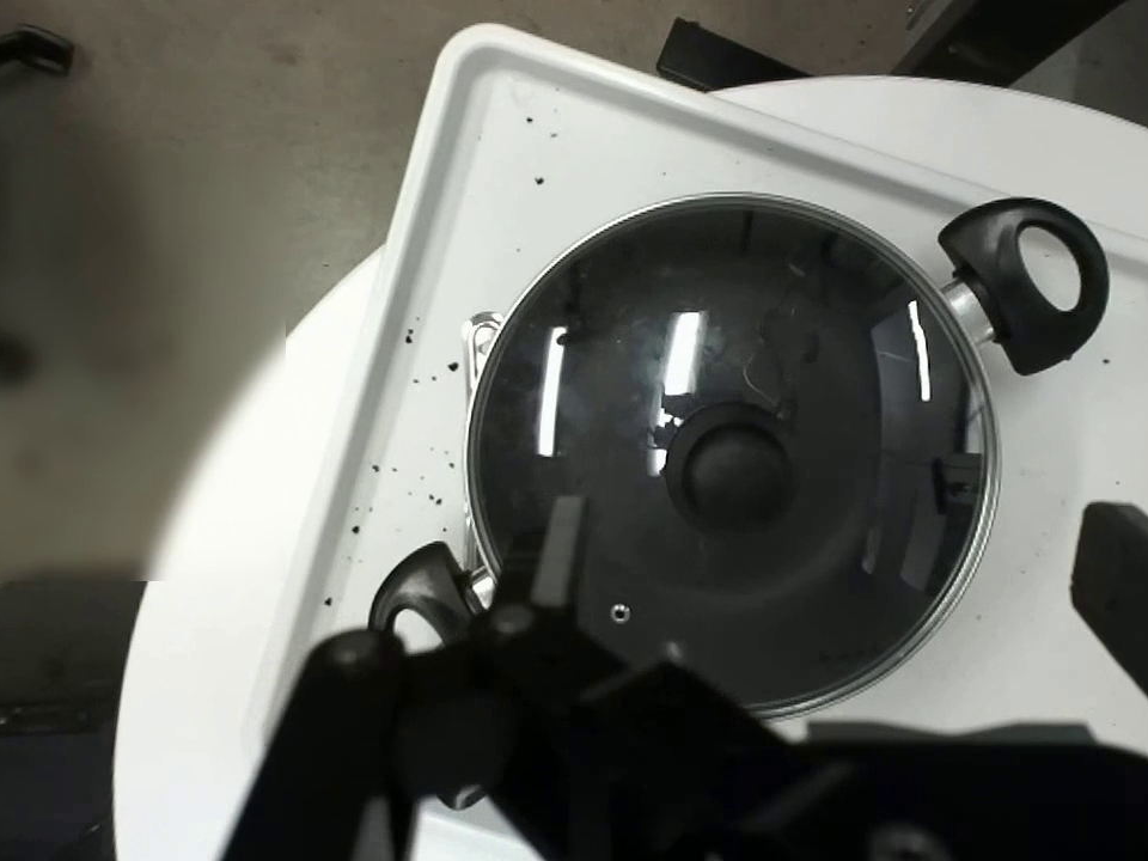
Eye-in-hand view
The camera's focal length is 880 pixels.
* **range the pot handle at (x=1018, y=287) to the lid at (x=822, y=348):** 0.104 m.
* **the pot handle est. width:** 0.058 m.
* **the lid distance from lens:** 0.465 m.
